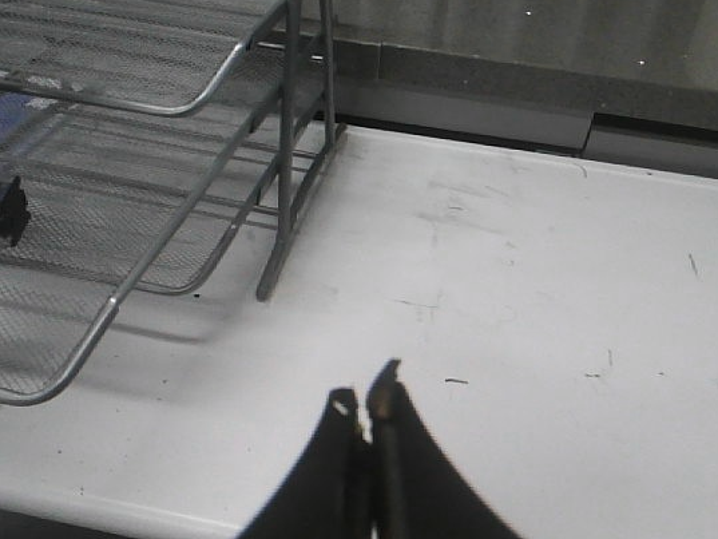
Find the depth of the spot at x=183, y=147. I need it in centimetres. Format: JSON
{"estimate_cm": 63.4}

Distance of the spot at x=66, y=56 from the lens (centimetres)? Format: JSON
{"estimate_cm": 42.8}

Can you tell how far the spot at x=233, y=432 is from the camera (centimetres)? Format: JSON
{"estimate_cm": 39.9}

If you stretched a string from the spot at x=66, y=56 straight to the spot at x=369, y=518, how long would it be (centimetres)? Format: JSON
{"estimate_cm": 42.0}

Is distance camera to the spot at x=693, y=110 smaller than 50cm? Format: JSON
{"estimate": false}

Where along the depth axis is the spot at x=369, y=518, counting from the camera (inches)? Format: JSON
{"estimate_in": 3.8}

